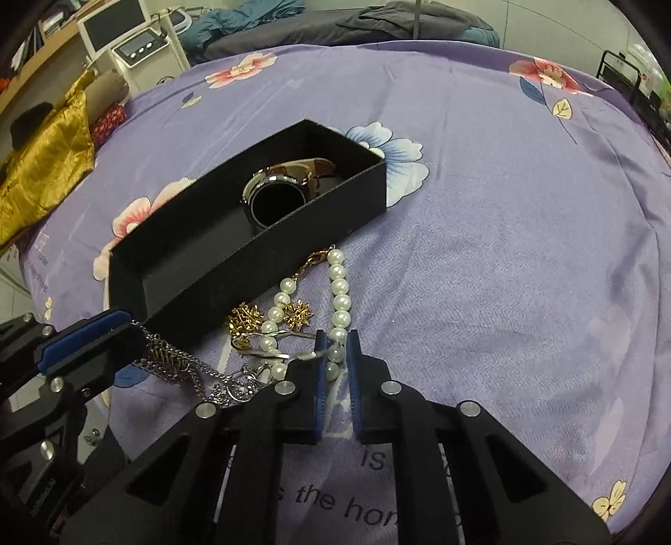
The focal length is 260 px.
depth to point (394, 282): 14 cm.
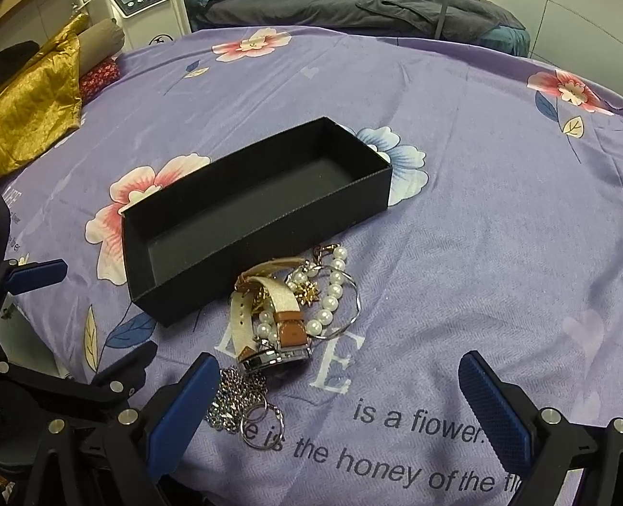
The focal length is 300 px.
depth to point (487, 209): 21 cm.
